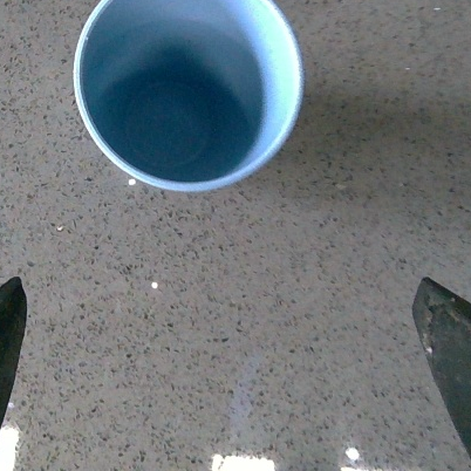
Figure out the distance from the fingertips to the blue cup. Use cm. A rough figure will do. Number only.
16
